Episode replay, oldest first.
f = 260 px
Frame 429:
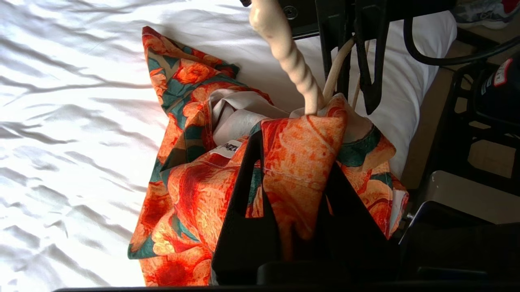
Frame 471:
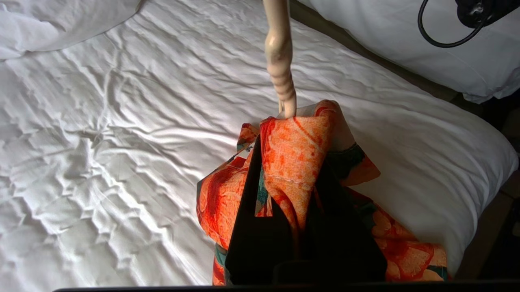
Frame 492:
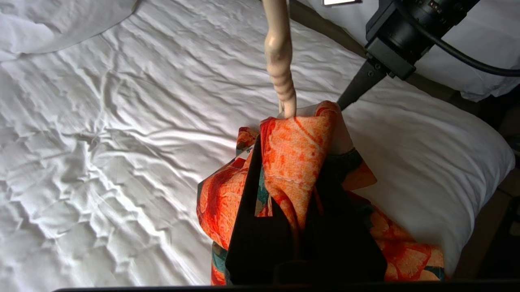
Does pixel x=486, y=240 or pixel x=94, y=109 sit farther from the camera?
pixel x=94, y=109

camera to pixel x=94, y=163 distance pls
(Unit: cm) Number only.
54.9

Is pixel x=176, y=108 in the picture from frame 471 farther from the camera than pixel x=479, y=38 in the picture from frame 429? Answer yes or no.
No.

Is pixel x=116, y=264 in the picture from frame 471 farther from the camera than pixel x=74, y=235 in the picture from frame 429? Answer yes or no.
Yes.

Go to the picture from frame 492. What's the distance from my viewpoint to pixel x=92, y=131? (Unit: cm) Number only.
59.0

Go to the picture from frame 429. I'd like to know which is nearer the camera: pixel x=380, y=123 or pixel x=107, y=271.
pixel x=107, y=271

